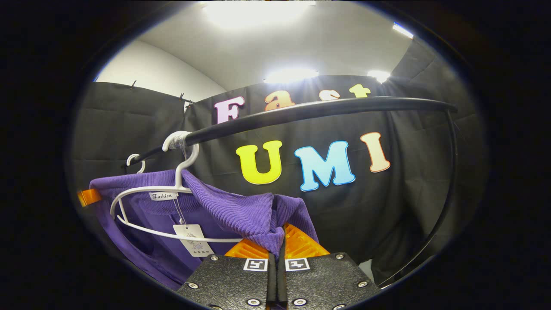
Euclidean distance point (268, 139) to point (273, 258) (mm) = 868
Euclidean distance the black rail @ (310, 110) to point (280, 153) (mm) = 753
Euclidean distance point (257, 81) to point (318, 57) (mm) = 1402
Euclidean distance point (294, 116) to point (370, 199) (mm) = 927
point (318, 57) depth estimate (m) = 1.768
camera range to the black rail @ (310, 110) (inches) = 5.2
